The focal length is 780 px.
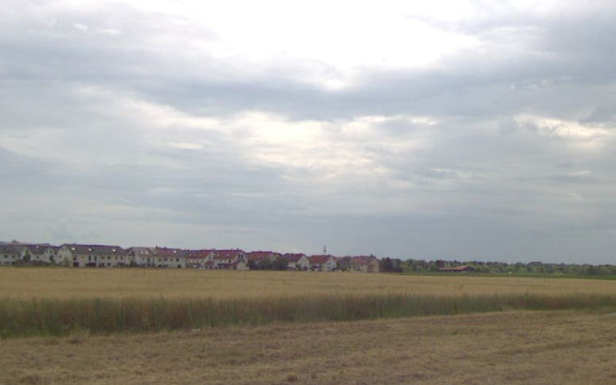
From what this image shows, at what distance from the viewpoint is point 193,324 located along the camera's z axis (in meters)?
21.5

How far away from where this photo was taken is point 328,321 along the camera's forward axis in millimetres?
24138

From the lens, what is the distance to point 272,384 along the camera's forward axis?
36.3 ft

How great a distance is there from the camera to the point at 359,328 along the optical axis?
22.2 metres

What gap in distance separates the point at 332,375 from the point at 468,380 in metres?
2.19

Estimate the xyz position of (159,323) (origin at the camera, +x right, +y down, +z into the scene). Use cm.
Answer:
(-405, 346, 2108)

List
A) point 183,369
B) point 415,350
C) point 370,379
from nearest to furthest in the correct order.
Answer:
point 370,379, point 183,369, point 415,350

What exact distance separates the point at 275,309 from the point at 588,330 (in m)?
9.79

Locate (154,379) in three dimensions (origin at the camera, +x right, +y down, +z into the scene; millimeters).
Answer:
(-2305, 2707, 11517)

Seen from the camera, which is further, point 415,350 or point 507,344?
point 507,344

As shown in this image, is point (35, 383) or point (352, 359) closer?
point (35, 383)

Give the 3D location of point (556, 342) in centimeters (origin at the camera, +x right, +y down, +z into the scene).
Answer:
(621, 360, 1929)

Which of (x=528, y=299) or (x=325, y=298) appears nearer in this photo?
(x=325, y=298)

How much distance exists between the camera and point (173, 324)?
72.0 ft

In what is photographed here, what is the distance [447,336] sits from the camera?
64.9ft

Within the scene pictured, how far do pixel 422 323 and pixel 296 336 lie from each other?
6897mm

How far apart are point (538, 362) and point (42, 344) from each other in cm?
989

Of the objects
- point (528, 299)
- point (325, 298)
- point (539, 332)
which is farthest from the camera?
point (528, 299)

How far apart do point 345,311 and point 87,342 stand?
12.6 metres

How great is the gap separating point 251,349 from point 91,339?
3565 mm

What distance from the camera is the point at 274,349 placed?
52.4 ft

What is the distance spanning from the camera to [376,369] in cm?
1310

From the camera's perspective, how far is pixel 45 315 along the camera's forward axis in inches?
743
